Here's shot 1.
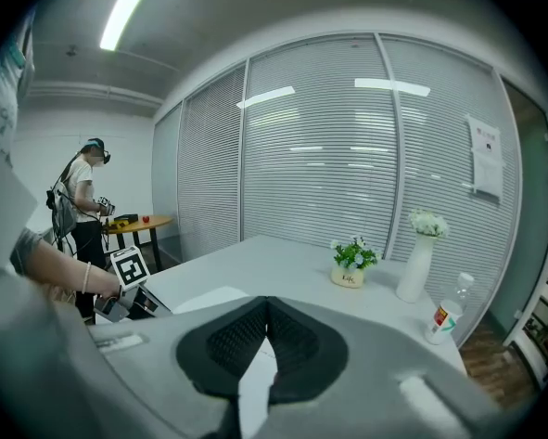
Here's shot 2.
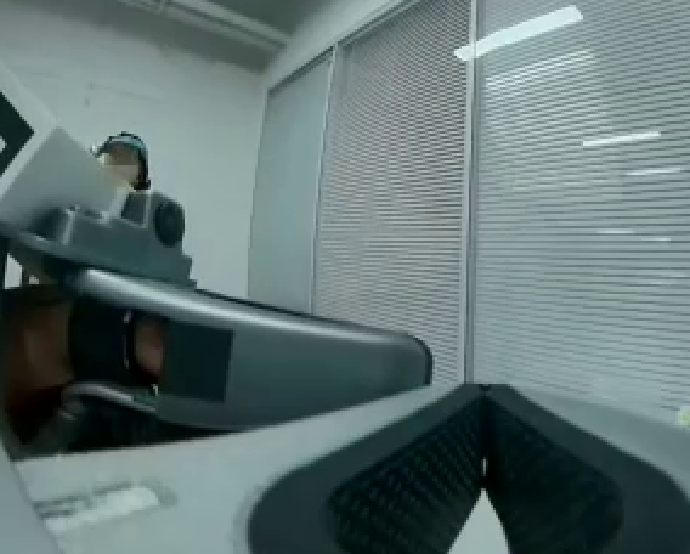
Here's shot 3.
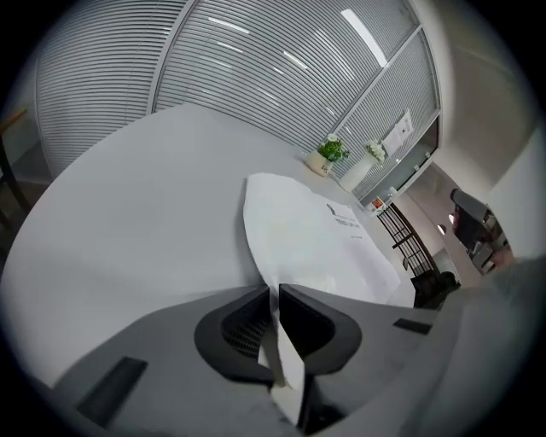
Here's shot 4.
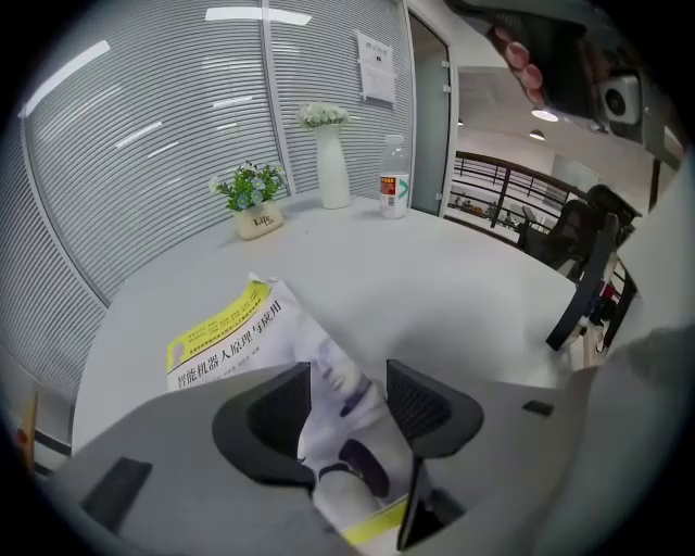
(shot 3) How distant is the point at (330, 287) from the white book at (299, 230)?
8.0 cm
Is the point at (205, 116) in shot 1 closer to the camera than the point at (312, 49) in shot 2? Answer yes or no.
yes
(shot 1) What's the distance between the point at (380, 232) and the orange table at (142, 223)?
223.1 cm
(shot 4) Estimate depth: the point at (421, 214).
39.9 cm
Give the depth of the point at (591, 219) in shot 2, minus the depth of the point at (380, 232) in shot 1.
12.8 cm
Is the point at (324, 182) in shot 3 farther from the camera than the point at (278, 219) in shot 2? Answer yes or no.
no
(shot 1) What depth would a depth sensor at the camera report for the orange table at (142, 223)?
123.8 cm
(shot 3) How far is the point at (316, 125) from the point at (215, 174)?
90.8 cm
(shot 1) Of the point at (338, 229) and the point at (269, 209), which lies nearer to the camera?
the point at (338, 229)
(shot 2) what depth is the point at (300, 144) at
246.4 cm
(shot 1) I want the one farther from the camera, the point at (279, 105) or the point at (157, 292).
the point at (279, 105)
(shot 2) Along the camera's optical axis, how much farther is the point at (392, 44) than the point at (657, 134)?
99.1 cm
